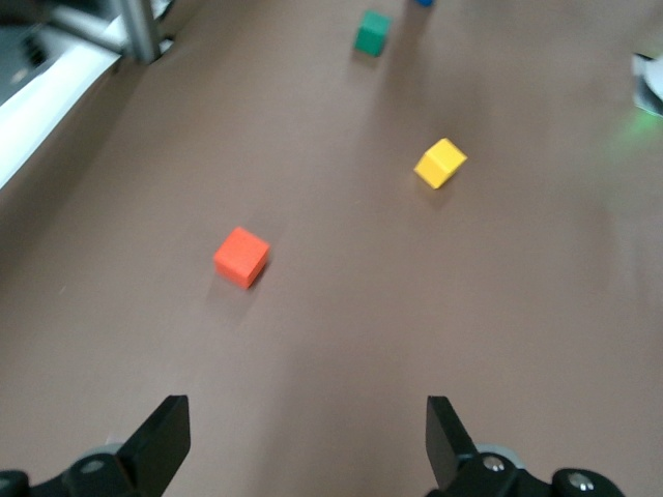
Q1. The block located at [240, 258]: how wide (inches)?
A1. Approximately 2.2 inches.

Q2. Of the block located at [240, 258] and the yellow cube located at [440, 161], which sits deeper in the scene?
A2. The yellow cube sits farther back.

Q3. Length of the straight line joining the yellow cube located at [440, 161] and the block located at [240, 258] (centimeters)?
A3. 34.3 centimeters or so.

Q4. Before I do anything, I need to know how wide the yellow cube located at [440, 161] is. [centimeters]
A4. About 7.2 centimeters.

